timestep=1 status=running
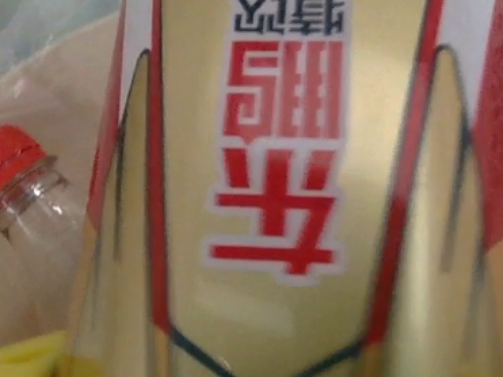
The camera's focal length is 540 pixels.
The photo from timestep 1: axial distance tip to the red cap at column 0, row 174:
0.080 meters
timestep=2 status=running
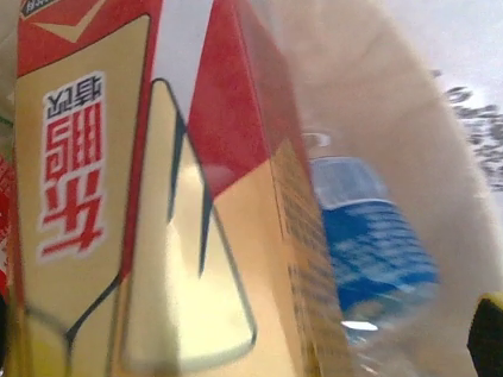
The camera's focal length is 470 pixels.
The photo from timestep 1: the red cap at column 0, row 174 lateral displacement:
left by 0.096 meters
